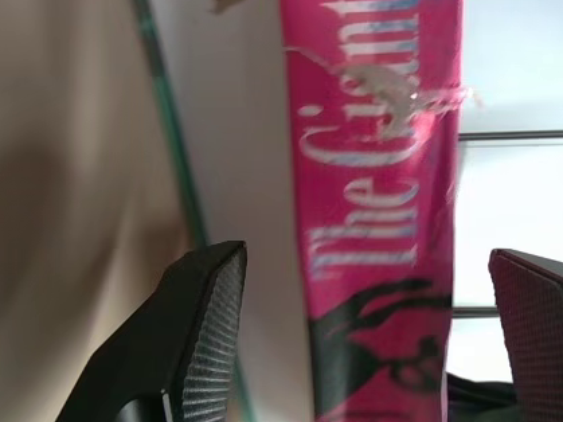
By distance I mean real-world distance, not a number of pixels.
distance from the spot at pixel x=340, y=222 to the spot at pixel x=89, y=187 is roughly 4.4 centimeters
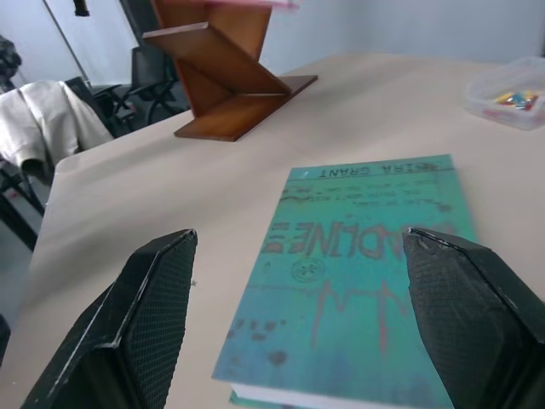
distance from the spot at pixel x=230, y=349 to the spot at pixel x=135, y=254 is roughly 15.5 centimeters
